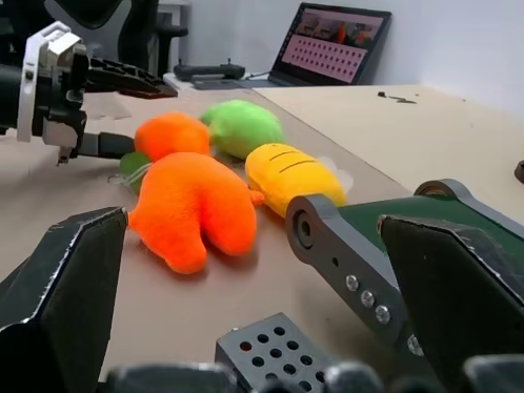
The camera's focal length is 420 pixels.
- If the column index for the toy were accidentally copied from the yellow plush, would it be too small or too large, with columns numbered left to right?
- too large
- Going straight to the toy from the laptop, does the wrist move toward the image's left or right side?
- left
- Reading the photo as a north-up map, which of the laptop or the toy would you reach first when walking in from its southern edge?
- the toy
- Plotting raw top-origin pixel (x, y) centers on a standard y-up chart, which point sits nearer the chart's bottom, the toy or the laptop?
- the laptop
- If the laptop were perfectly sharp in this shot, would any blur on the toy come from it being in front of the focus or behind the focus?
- in front of the focus
